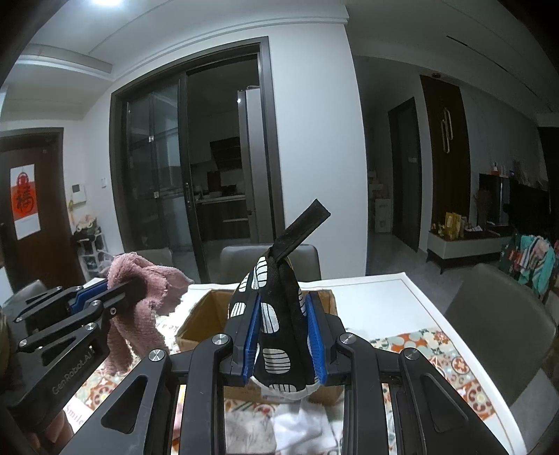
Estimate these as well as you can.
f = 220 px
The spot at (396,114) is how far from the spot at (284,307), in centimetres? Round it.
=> 357 cm
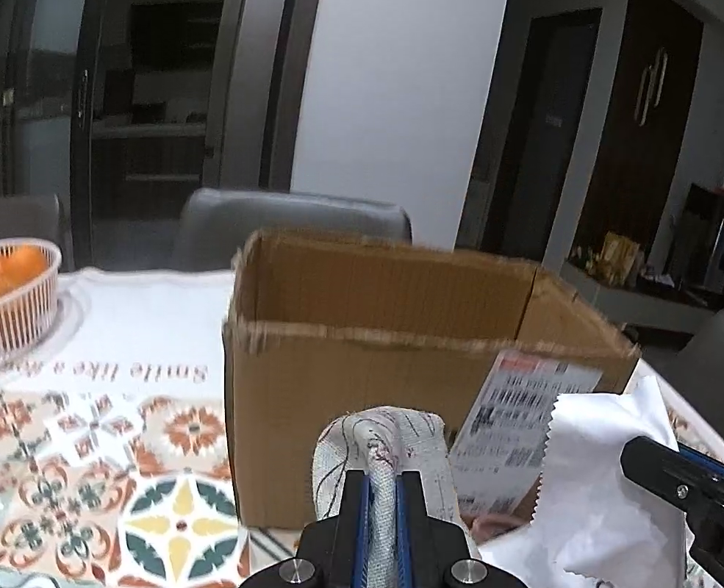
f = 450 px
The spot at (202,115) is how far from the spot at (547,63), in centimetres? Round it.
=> 258 cm
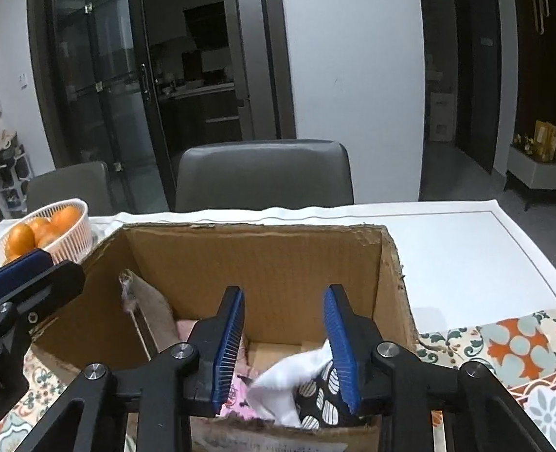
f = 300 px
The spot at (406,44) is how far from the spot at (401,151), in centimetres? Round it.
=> 48 cm
